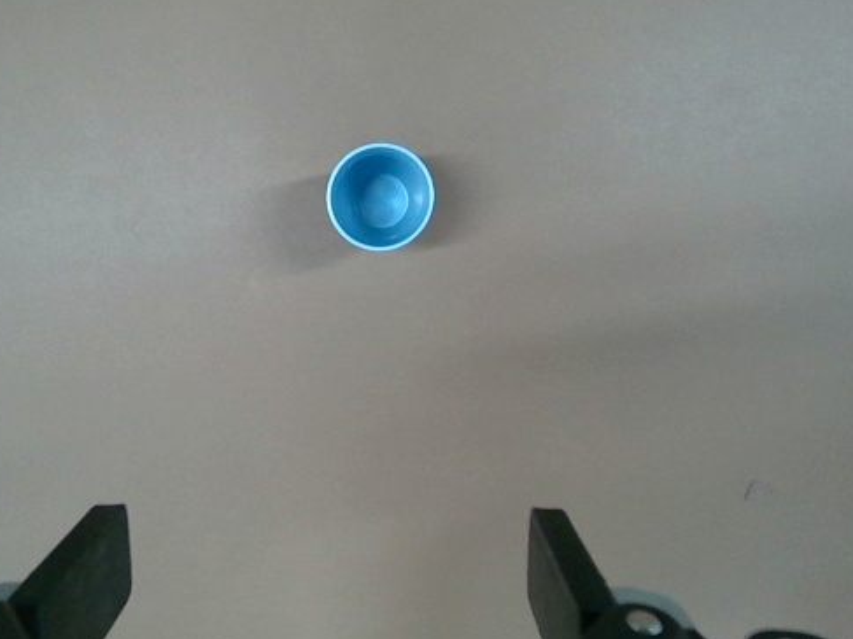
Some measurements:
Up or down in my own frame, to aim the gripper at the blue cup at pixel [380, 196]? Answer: Up.
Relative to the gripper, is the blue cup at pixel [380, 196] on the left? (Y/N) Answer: N.
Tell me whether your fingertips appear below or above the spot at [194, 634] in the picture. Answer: Above.
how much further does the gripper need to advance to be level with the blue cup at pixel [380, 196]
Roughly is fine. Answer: 43 cm.
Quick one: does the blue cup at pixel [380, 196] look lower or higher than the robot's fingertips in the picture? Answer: Higher.
